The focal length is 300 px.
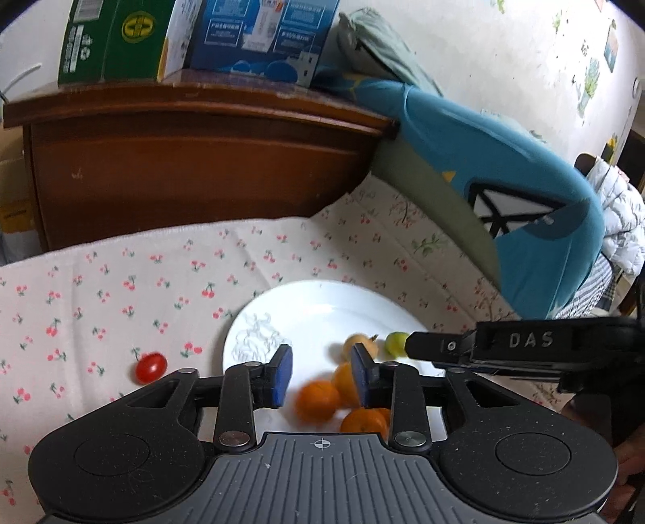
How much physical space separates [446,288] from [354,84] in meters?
0.378

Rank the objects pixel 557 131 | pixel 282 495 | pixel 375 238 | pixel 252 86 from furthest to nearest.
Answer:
1. pixel 557 131
2. pixel 375 238
3. pixel 252 86
4. pixel 282 495

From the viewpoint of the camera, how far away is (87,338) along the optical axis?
0.603 feet

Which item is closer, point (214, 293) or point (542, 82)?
point (214, 293)

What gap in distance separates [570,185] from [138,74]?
42.1cm

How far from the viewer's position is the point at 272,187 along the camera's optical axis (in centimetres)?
37.5

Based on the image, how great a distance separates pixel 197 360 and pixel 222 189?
21.8 cm

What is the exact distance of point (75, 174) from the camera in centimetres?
23.2

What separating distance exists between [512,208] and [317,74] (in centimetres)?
49.2

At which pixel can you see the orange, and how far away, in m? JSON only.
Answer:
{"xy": [317, 401], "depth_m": 0.188}

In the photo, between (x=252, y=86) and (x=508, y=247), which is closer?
(x=508, y=247)

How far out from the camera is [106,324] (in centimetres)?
20.1

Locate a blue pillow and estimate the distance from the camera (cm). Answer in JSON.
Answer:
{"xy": [503, 193], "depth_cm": 26.1}

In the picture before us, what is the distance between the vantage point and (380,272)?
36.8 cm

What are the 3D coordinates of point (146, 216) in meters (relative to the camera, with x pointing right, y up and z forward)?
(-0.216, 0.075, 0.315)

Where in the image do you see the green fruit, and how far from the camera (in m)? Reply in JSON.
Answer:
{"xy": [395, 343], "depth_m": 0.256}

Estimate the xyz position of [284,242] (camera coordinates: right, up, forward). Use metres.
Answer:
(-0.048, 0.044, 0.365)

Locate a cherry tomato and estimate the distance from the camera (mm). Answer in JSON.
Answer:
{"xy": [150, 367], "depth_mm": 180}

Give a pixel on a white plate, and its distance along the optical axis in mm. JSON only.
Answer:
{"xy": [315, 306], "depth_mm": 289}

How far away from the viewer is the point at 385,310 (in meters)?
0.309

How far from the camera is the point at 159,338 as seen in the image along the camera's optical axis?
0.700 feet

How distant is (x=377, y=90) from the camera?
39.7cm

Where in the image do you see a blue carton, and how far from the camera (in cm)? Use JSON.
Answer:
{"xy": [262, 36], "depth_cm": 39.4}
